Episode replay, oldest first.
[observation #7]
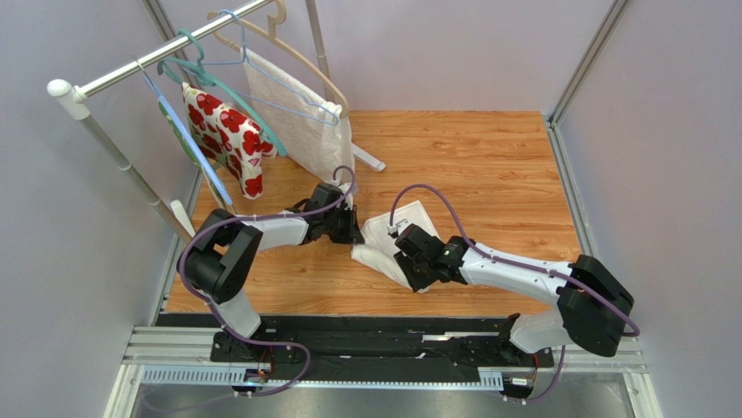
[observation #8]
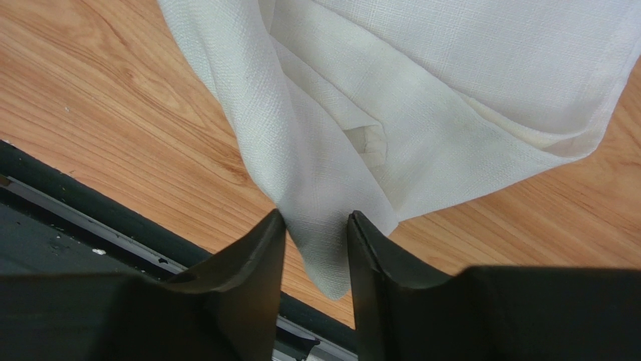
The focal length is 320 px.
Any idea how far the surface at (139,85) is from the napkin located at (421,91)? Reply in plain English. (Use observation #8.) From the surface at (139,85) to the napkin located at (421,91) it is 0.137 metres.
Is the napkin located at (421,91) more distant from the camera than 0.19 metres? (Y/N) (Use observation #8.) N
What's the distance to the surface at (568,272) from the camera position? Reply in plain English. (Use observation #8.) Relative to the camera, the surface at (568,272) sits at a depth of 0.034 metres.
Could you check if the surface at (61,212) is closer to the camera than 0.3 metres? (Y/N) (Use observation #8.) Y
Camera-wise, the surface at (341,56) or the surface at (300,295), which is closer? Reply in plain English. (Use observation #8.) Out of the surface at (341,56) and the surface at (300,295), closest to the camera is the surface at (341,56).
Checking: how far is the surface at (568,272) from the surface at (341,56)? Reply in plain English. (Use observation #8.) The distance from the surface at (568,272) to the surface at (341,56) is 0.133 metres.
